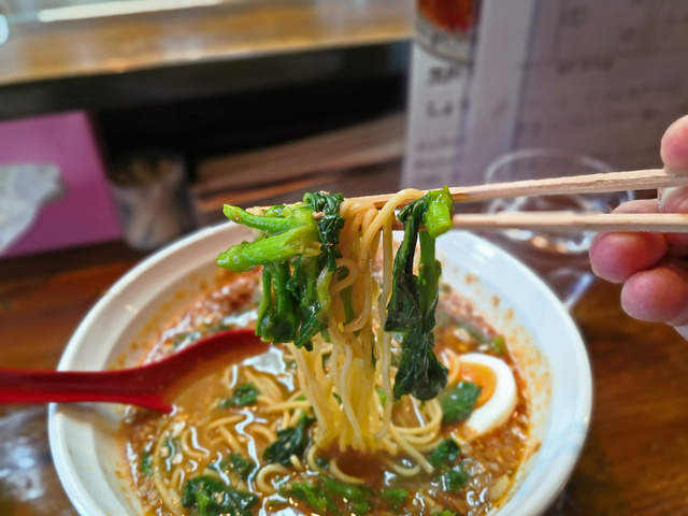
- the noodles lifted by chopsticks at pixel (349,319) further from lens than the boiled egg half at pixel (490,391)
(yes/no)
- no
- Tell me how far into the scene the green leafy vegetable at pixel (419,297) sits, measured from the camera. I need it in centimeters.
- about 30.9 centimeters
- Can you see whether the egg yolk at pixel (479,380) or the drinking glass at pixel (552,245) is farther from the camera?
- the drinking glass
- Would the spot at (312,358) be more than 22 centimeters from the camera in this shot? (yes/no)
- yes
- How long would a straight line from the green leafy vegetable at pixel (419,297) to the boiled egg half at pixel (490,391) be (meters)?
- about 0.101 meters
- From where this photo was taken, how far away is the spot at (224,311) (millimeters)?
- about 436 millimeters
